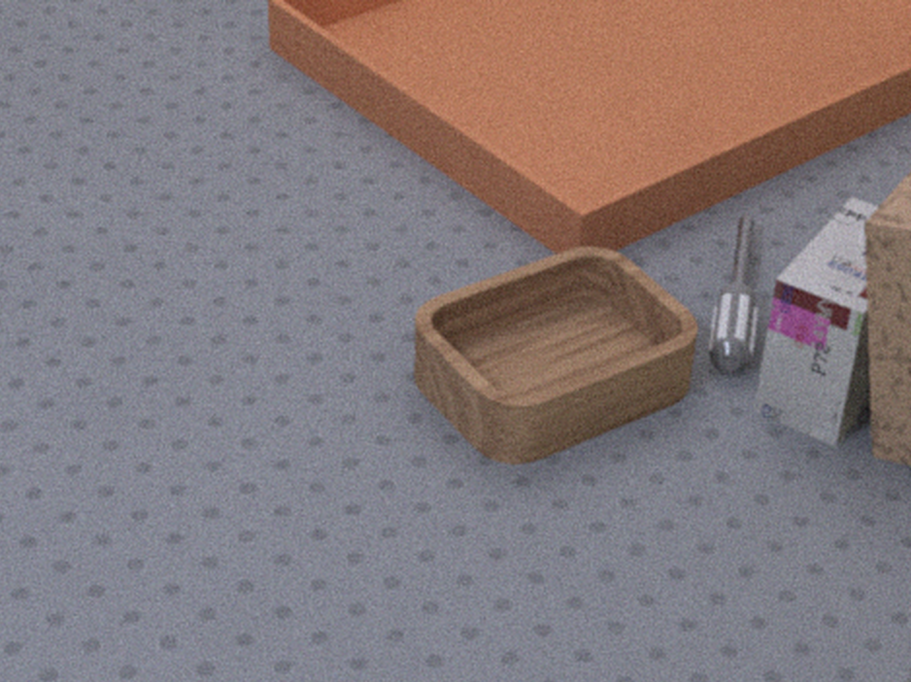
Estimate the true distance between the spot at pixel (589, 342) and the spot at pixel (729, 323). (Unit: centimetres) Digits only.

4.8

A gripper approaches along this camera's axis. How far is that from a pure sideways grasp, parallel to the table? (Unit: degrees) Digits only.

38

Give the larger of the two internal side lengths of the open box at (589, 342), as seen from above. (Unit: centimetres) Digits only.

7.4

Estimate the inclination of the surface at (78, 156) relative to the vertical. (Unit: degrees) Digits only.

90

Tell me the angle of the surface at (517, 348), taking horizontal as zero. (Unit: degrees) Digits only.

0

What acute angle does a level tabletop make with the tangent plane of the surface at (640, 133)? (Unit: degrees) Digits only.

0

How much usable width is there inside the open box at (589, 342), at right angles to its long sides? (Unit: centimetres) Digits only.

5.3

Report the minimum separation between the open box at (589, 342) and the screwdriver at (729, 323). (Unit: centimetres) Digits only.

0.8

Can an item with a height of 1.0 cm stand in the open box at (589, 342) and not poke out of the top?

Yes.

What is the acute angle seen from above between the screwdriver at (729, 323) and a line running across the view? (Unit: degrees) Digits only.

80

